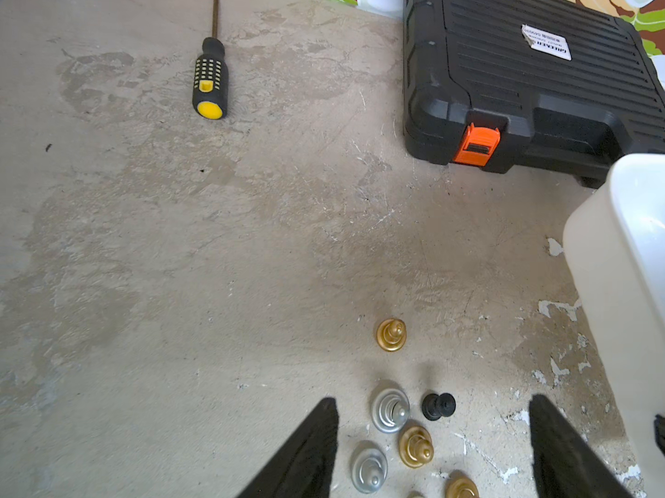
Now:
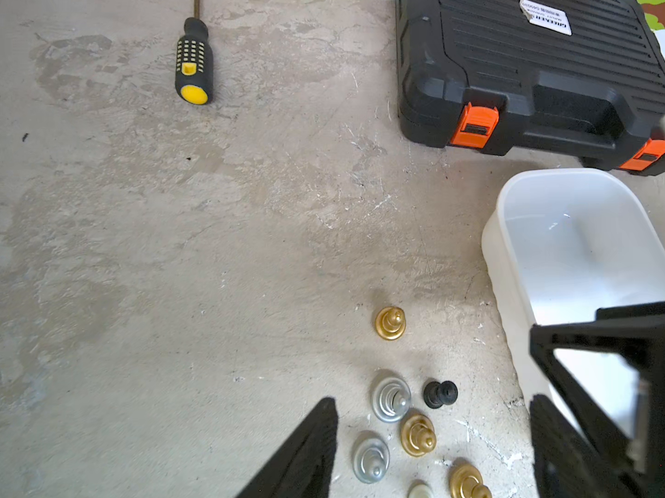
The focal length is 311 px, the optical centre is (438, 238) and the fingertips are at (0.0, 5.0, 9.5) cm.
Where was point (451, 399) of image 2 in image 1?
[449, 411]
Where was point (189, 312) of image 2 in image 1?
[197, 319]
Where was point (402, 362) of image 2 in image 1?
[401, 374]
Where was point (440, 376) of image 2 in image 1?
[438, 388]
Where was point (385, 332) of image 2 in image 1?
[386, 344]
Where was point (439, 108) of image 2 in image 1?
[442, 127]
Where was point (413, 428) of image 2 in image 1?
[411, 439]
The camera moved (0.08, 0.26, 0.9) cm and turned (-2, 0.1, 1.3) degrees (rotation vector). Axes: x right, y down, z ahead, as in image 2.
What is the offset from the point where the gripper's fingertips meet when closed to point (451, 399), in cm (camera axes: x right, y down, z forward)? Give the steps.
Same point in image 1: (449, 411)
Lens distortion: small
Without the rotation = (449, 411) rotated by (2, -0.1, -1.3) degrees = (452, 397)
Parallax in y = 397 - 399 = -2 px, too small to triangulate
Depth ≈ 23.3 cm
Right of the camera ≈ 1.0 cm
Down from the camera ≈ 11.3 cm
From the fingertips = (right, down, depth) - fingertips = (1.0, 11.3, 23.3) - (0.0, 5.0, 9.5) = (1.0, 6.3, 13.8) cm
If I closed now, would that point be between the fingertips? no
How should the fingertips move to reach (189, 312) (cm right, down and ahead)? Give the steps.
Same point in image 1: (197, 319)
Lens distortion: small
Without the rotation = (197, 319) rotated by (2, -0.1, -1.3) degrees = (200, 313)
Parallax in x = 200 - 189 = 11 px
Pixels from centre = 200 - 438 = -238 px
Depth = (focal length · move right - pixels from centre · move ahead) / parallax = (311 · 0.08 - (-238) · 0.9) / 11 = (24.88 - (-214.2)) / 11 = 239.08 / 11 = 21.7 cm
Right of the camera ≈ -17.4 cm
Down from the camera ≈ 4.9 cm
From the fingertips = (right, down, depth) - fingertips = (-17.4, 4.9, 21.7) - (0.0, 5.0, 9.5) = (-17.4, -0.1, 12.2) cm
If I closed now, would that point be between the fingertips? no
